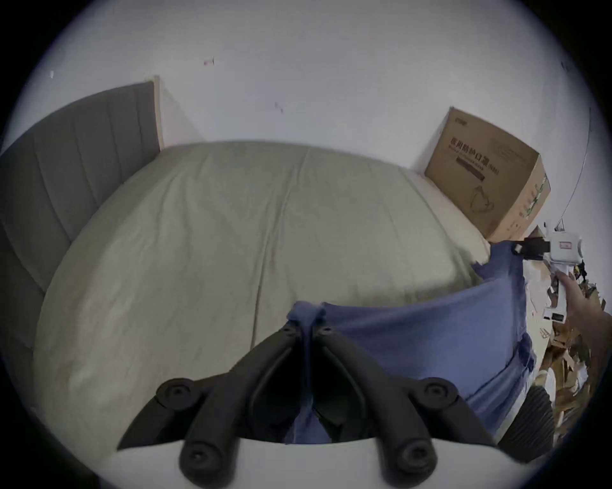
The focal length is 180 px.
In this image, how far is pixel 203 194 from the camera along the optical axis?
385mm

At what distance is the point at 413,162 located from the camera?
89.9 cm

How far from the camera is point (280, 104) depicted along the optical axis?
0.635 metres

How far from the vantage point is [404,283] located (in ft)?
0.985

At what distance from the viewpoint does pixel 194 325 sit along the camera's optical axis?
191 mm

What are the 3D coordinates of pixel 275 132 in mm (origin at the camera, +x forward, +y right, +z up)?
(728, -144, 523)

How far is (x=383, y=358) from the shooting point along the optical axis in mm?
188

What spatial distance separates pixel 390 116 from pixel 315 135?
1.319ft

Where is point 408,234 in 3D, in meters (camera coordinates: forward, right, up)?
(0.413, 0.257, 0.027)

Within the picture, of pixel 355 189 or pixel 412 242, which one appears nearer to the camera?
pixel 412 242

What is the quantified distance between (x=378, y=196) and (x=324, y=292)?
0.396 m

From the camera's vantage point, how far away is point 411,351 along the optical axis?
20.0 centimetres

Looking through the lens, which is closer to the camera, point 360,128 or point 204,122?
point 204,122

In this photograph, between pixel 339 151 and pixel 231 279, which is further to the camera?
pixel 339 151

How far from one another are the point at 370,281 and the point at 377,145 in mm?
832

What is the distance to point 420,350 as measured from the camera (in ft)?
0.662

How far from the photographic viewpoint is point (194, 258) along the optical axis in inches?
10.29

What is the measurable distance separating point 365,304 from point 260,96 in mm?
855

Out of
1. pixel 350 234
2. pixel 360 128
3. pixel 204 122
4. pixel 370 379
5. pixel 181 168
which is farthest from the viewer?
pixel 360 128

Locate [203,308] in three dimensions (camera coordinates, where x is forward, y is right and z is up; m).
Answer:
(0.211, -0.139, -0.085)

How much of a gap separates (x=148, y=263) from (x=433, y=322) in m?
0.490

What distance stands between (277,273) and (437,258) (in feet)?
1.247

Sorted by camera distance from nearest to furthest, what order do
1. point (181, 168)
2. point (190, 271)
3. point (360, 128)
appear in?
point (190, 271)
point (181, 168)
point (360, 128)
